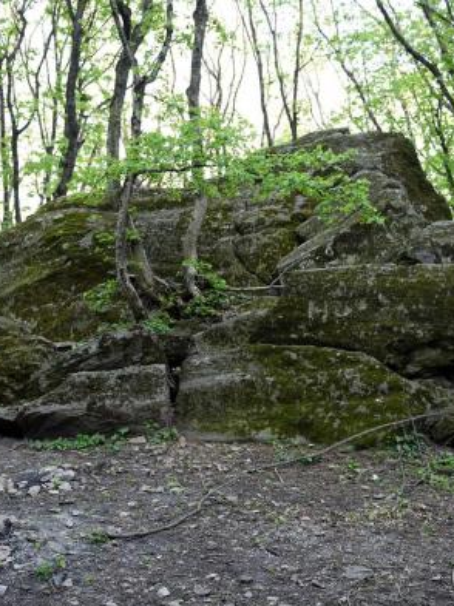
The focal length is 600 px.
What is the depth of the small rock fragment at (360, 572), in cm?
453.5
